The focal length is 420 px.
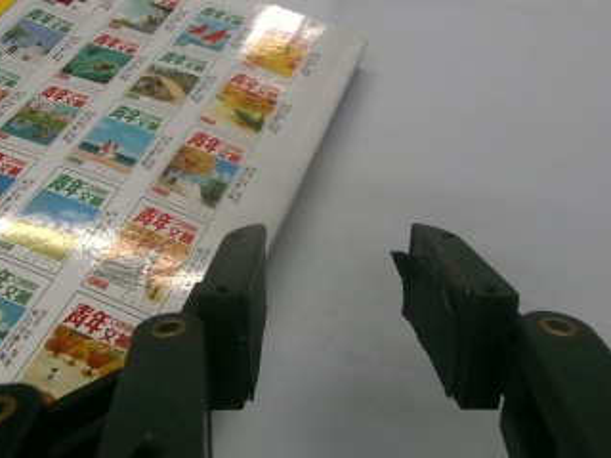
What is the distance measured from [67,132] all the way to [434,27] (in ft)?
0.621

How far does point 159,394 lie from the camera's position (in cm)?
5.6

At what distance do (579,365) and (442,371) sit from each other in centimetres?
2.6

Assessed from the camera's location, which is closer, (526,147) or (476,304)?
(476,304)

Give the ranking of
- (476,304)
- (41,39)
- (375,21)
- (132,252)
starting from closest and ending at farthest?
1. (476,304)
2. (132,252)
3. (41,39)
4. (375,21)

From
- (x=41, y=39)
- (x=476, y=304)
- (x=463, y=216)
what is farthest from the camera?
(x=41, y=39)

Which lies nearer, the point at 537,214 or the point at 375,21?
the point at 537,214

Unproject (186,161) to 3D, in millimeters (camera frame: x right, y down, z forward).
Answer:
(-45, -25, 155)

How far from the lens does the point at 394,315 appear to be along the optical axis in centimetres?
13.8

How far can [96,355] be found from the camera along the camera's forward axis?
4.68 inches

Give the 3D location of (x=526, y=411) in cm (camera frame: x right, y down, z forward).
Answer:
(3.4, 2.8, 6.4)

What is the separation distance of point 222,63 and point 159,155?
0.176 feet

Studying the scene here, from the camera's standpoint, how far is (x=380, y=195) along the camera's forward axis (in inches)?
6.52

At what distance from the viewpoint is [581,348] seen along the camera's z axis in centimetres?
6.1

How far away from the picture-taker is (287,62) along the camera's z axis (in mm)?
184

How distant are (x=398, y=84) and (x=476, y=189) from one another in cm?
7.1

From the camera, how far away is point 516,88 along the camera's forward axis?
0.633 feet

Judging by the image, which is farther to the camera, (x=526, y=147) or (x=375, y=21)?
(x=375, y=21)

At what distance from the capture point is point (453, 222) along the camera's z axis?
156 millimetres

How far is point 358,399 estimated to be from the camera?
12.4 centimetres

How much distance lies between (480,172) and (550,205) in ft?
0.092

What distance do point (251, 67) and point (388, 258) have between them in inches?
3.99

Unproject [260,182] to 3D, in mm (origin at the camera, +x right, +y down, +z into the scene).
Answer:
(-17, -17, 154)
